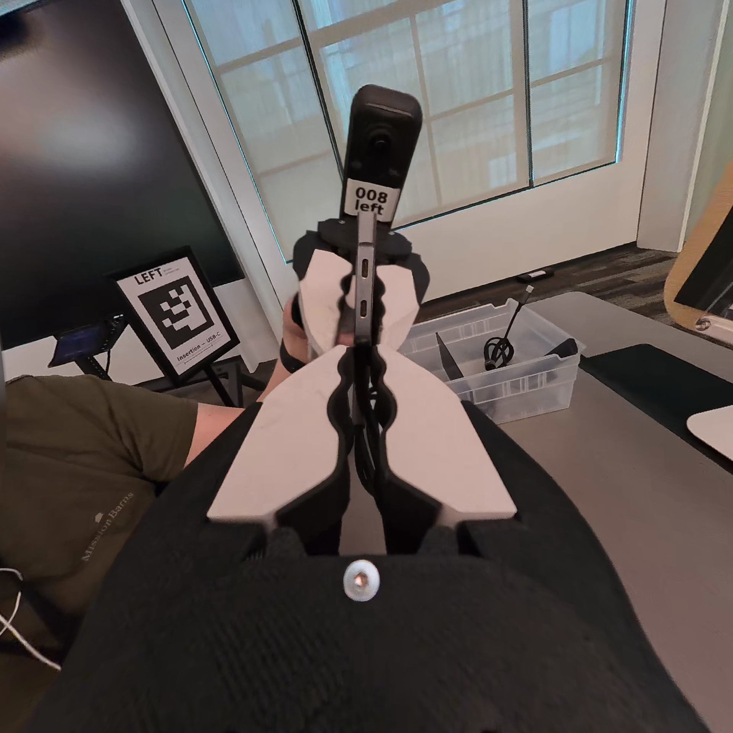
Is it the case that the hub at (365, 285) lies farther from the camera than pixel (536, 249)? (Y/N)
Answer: N
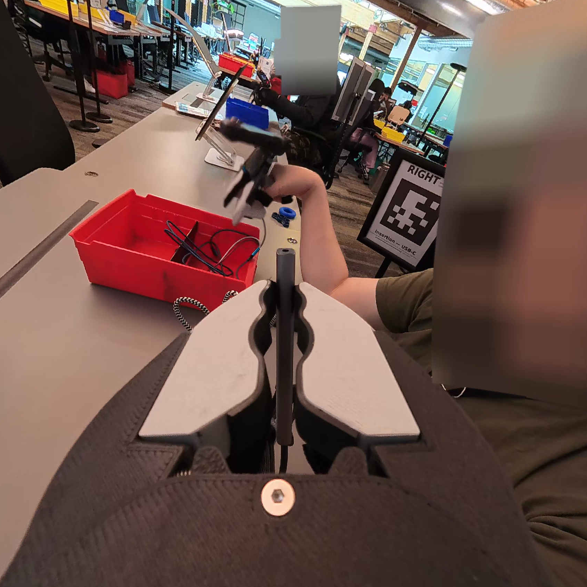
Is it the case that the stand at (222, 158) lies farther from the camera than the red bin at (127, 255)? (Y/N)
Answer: Y
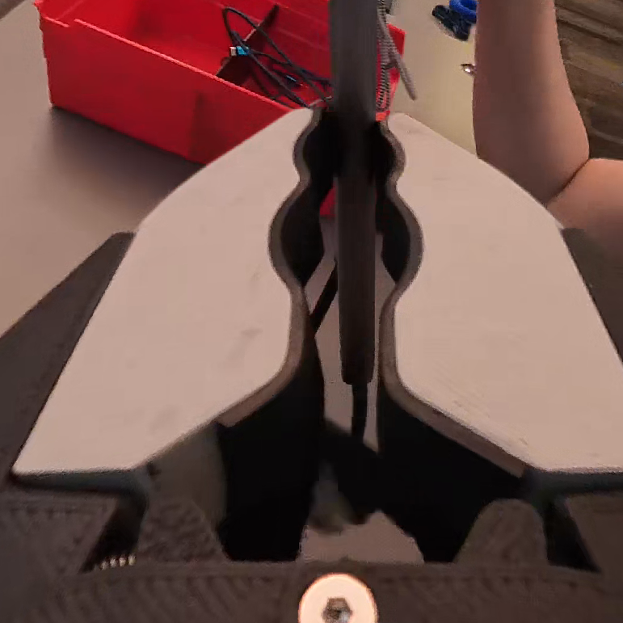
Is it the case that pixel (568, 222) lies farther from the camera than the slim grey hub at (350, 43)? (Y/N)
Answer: Y
